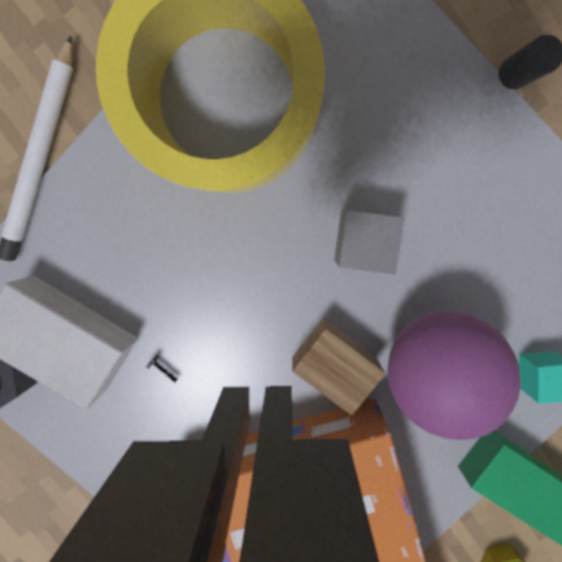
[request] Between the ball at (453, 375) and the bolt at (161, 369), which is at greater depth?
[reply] the bolt
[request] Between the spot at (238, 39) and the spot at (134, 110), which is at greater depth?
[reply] the spot at (238, 39)
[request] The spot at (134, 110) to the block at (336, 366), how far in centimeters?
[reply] roughly 16.6cm
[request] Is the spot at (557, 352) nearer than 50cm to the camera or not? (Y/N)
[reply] Y
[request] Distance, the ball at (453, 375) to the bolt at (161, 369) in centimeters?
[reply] roughly 16.5cm
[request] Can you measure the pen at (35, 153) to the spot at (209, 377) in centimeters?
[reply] roughly 16.1cm
